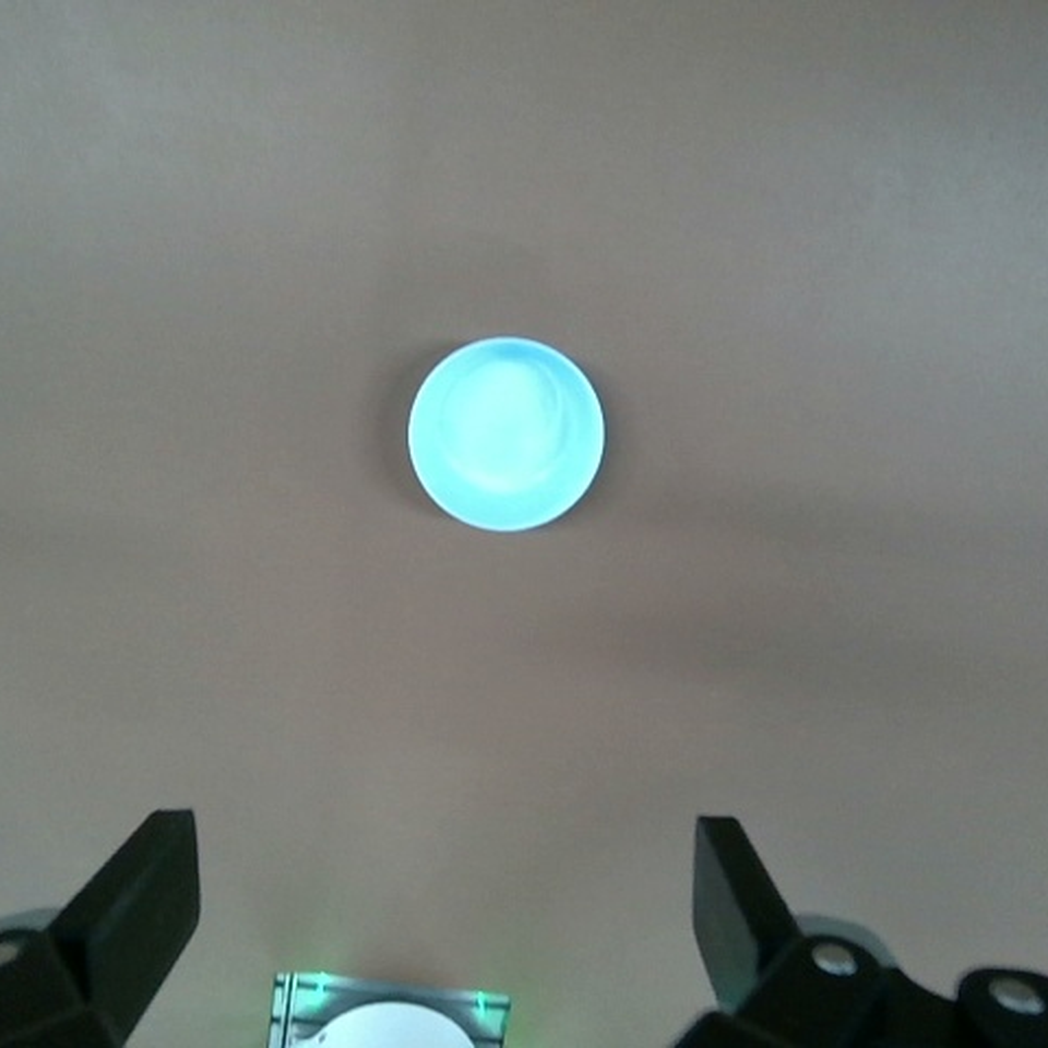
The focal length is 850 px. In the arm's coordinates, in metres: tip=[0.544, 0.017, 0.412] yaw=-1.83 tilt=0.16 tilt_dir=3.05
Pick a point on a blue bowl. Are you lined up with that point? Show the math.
Blue bowl: pixel (505, 431)
Where the gripper would land: (469, 449)
Gap right in the picture ~ 0.024 m
Gap up in the picture ~ 0.011 m
Picture right, in the arm's axes = (cos(yaw), sin(yaw)) = (cos(-1.83), sin(-1.83)) = (-0.256, -0.967)
Picture up, in the arm's axes = (-sin(yaw), cos(yaw)) = (0.967, -0.256)
Move = gap right * picture right + gap up * picture up = 0.024 * (-0.256, -0.967) + 0.011 * (0.967, -0.256) = (0.004, -0.026) m
Target = tip + move = (0.544, 0.017) + (0.004, -0.026) = (0.548, -0.009) m
Distance to move = sqrt(0.004**2 + (-0.026)**2) = 0.026 m
Lined up (within 0.02 m)? 0.026 >= 0.02, so no
